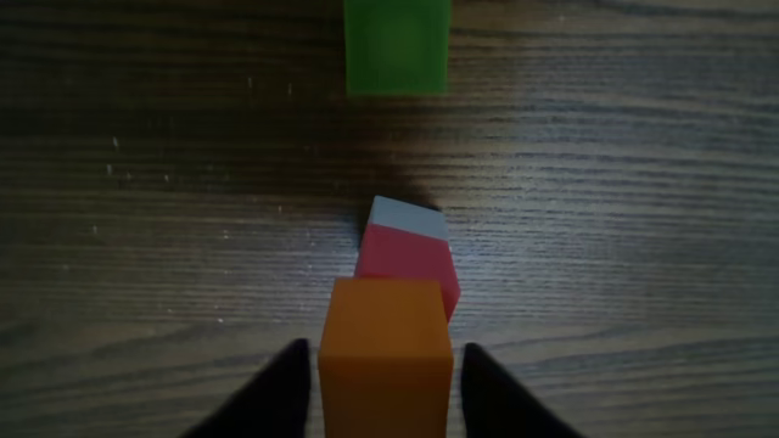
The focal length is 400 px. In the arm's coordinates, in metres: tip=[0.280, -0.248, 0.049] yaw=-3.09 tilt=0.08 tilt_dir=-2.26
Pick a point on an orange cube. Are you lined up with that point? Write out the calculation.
Orange cube: pixel (385, 352)
Spot straight below the gripper: (381, 365)
Gap right in the image ≈ 0.001 m
Gap up in the image ≈ 0.017 m
Image right, in the arm's axes = (cos(yaw), sin(yaw)) = (cos(-3.09), sin(-3.09)) = (-0.999, -0.052)
Image up, in the arm's axes = (-sin(yaw), cos(yaw)) = (0.052, -0.999)
Move = gap right × image right + gap up × image up = 0.001 × (-0.999, -0.052) + 0.017 × (0.052, -0.999) = (0.000, -0.017) m
Target = tip + move = (0.280, -0.248) + (0.000, -0.017) = (0.280, -0.265) m
Length of the move = √(0.000² + (-0.017)²) = 0.017 m
Lined up (within 0.02 m)? 0.017 < 0.02, so yes
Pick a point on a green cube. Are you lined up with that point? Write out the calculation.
Green cube: pixel (396, 29)
Spot straight below the gripper: (381, 365)
Gap right in the image ≈ 0.004 m
Gap up in the image ≈ 0.076 m
Image right, in the arm's axes = (cos(yaw), sin(yaw)) = (cos(-3.09), sin(-3.09)) = (-0.999, -0.052)
Image up, in the arm's axes = (-sin(yaw), cos(yaw)) = (0.052, -0.999)
Move = gap right × image right + gap up × image up = 0.004 × (-0.999, -0.052) + 0.076 × (0.052, -0.999) = (0.000, -0.076) m
Target = tip + move = (0.280, -0.248) + (0.000, -0.076) = (0.280, -0.324) m
Length of the move = √(0.000² + (-0.076)²) = 0.076 m
Lined up (within 0.02 m)? 0.076 ≥ 0.02, so no
